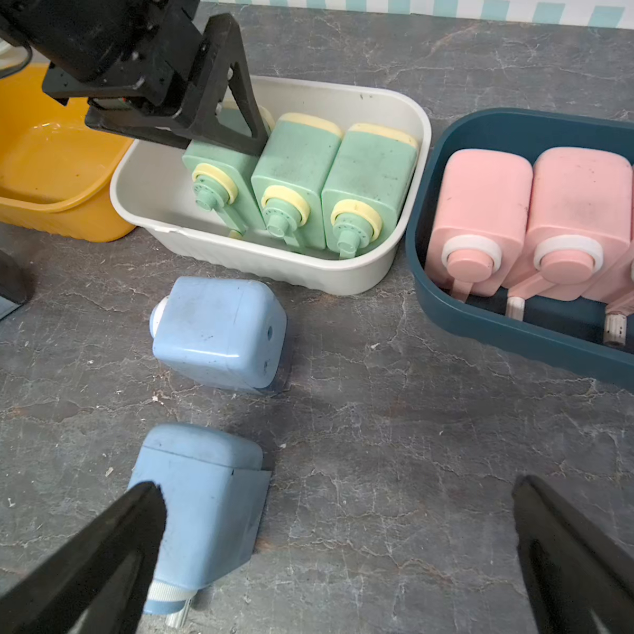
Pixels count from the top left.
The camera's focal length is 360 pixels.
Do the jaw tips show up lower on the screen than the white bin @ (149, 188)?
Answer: yes
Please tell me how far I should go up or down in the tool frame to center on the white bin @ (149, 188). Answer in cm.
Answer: 3.3 centimetres up
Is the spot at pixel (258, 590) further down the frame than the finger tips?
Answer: yes
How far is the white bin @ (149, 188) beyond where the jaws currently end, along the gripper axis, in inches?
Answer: around 10.8 inches
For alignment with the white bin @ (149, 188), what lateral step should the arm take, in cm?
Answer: 17.3 centimetres left
